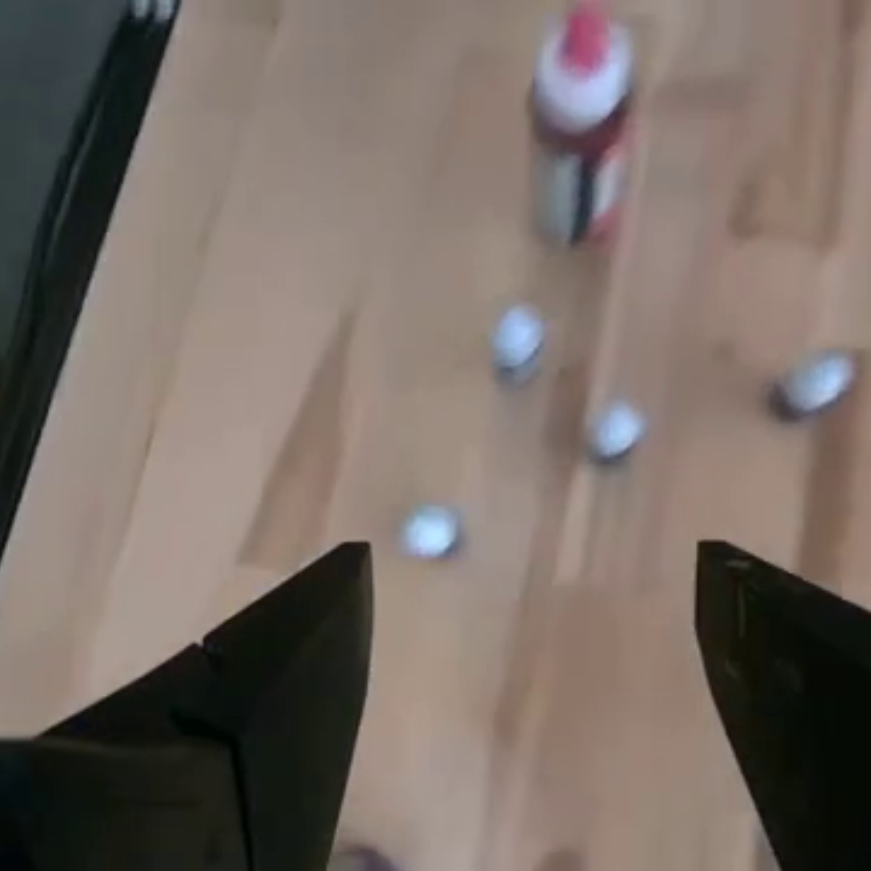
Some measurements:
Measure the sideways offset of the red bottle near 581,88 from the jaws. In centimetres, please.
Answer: 2.4 centimetres to the right.
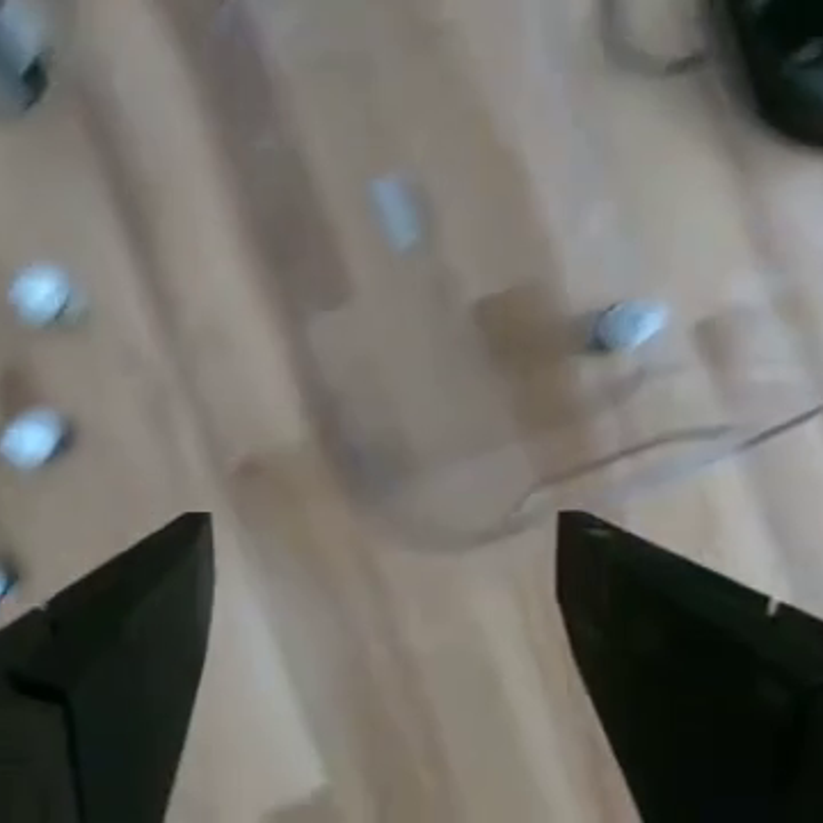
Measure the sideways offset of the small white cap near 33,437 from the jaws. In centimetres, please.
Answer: 11.9 centimetres to the left.
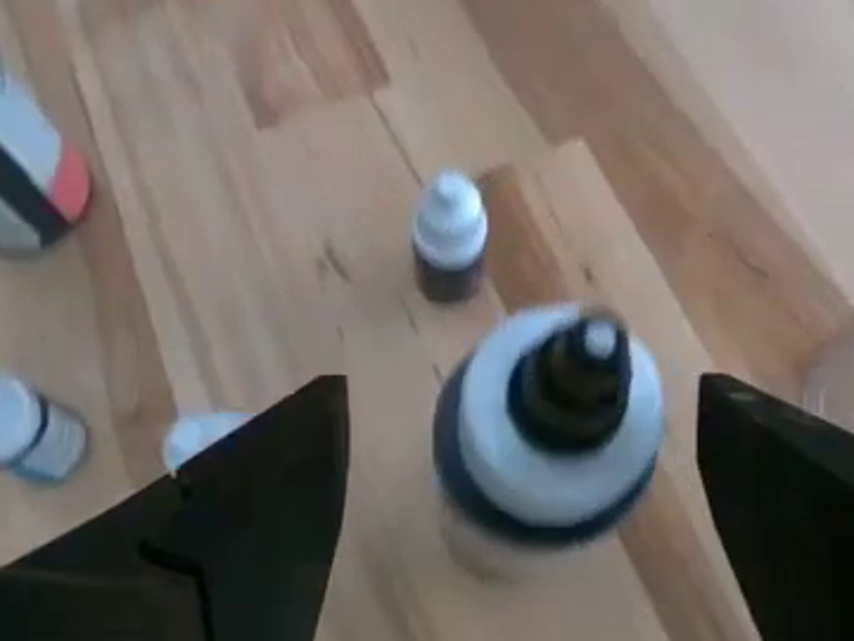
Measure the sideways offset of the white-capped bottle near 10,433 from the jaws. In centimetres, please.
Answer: 10.3 centimetres to the left.
